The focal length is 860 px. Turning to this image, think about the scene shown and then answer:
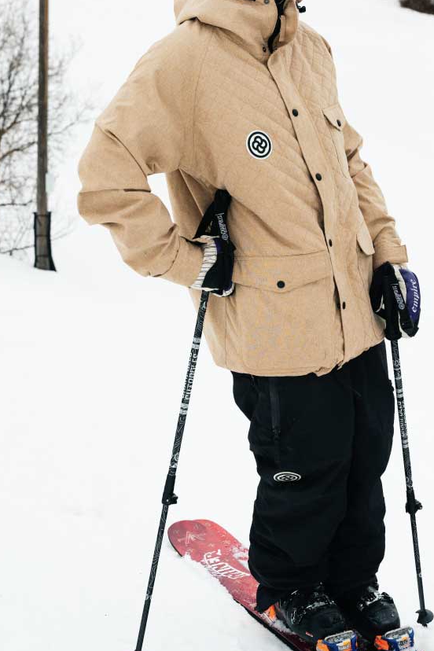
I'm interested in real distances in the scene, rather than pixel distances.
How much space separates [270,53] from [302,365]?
2.69 ft

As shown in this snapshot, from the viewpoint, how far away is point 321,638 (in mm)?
2368

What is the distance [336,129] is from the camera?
2381mm

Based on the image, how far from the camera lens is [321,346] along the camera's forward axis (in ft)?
7.25

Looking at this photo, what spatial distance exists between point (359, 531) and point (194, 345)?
71 cm

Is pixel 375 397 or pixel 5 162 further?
pixel 5 162

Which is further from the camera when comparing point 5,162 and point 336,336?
point 5,162

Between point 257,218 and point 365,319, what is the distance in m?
0.42

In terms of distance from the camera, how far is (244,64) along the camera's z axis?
7.17ft

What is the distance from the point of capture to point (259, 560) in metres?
2.44

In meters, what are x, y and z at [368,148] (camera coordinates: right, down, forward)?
(3.25, -3.81, 18.28)

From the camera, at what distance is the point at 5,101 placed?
1823cm

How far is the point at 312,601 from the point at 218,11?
5.31 ft

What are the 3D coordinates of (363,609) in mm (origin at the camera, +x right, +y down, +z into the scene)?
(424, 819, 2479)

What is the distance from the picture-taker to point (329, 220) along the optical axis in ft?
7.33

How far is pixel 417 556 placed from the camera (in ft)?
8.53

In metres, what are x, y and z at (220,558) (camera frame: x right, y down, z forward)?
(0.01, 0.78, 2.92)

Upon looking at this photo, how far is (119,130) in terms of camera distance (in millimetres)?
2107

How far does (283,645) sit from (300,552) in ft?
1.10

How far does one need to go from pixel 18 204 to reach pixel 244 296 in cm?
1664

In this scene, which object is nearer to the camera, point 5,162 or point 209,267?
point 209,267
